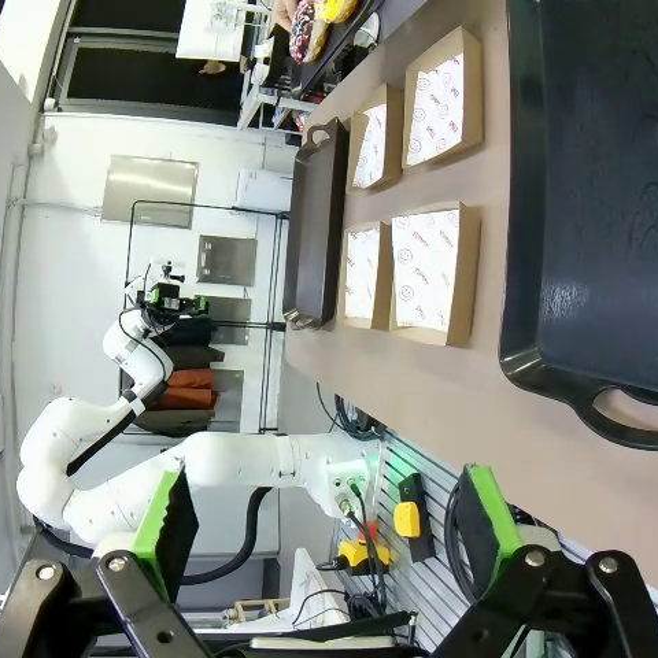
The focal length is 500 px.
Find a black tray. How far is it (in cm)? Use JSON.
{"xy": [305, 243], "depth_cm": 106.1}
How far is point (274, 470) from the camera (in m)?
0.972
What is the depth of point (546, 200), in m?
0.372
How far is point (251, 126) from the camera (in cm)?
431.1
